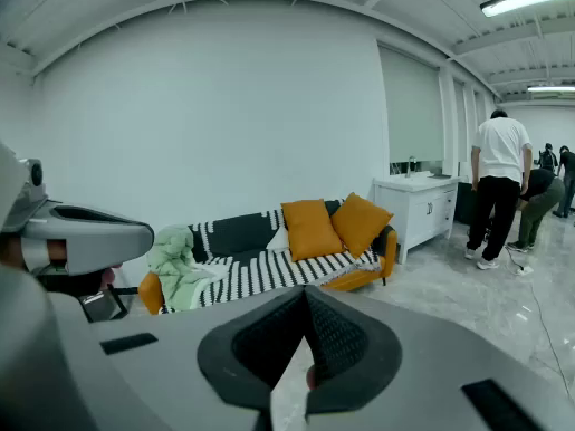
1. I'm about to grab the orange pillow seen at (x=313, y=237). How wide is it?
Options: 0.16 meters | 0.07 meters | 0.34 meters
0.34 meters
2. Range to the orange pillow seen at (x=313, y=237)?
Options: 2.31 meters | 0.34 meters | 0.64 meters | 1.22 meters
1.22 meters
